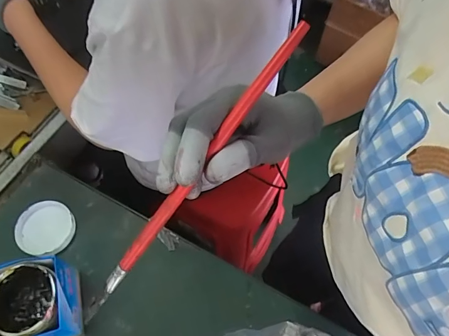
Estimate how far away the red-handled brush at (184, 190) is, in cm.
26.2
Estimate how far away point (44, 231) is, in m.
0.57
